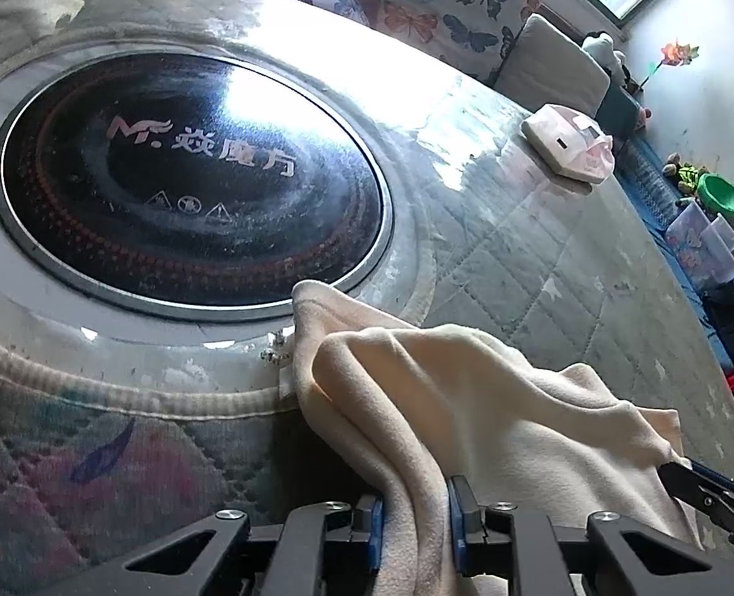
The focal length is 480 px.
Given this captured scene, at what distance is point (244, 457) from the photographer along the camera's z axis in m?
0.153

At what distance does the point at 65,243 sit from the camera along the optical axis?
0.170 m

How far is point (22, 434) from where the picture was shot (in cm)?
11.7

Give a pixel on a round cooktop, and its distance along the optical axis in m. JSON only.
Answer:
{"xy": [192, 178], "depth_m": 0.228}

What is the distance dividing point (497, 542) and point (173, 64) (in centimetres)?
33.4

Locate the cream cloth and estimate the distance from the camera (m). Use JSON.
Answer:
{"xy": [478, 406], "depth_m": 0.177}

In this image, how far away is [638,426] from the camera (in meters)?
0.210

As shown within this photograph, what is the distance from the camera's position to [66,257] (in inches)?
6.57

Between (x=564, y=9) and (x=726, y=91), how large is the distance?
1.079 meters

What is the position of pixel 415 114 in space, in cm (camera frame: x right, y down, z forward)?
(4.0, -16.6, 40.1)

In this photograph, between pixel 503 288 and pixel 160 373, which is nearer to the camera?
pixel 160 373

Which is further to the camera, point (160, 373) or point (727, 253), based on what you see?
point (727, 253)

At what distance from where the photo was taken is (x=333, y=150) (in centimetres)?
30.2

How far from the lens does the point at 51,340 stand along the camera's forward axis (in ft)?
0.469

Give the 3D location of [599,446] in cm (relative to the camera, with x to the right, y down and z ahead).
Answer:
(11.2, 7.0, 20.0)

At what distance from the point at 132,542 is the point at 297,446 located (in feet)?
0.230

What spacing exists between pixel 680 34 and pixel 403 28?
6.392 feet

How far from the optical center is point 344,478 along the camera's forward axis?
16.5cm

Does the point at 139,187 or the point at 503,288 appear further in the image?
the point at 503,288
